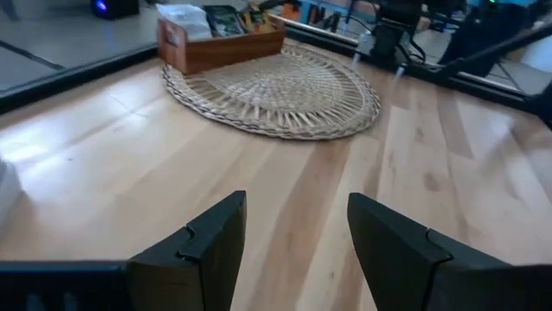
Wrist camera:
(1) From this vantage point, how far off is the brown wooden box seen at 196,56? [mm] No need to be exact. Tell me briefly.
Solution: The depth of the brown wooden box is 442 mm.
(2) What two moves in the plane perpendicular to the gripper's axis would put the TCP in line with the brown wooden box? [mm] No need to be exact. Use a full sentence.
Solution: In the wrist camera view, aligning the jaws with the brown wooden box takes a move of 141 mm left and 56 mm up.
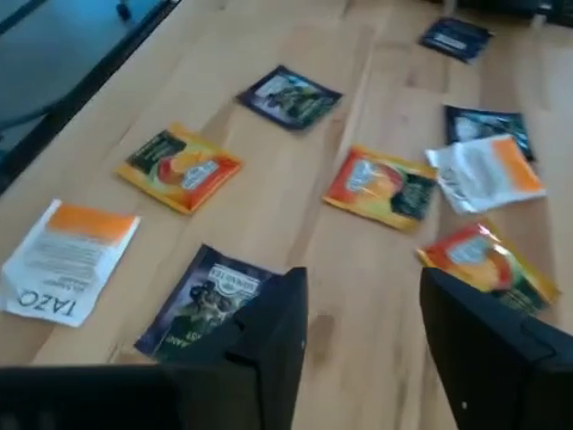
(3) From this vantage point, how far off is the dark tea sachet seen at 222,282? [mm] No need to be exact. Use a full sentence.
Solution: The depth of the dark tea sachet seen at 222,282 is 254 mm.
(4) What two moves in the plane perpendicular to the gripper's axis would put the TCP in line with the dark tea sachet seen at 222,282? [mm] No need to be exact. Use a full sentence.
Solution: In the wrist camera view, aligning the jaws with the dark tea sachet seen at 222,282 takes a move of 84 mm left and 74 mm down.
